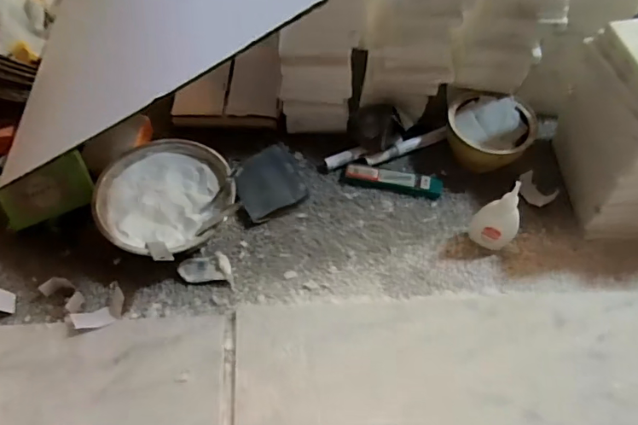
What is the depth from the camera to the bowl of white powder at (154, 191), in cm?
54.6
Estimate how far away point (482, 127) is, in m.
0.558
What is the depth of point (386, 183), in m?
0.579
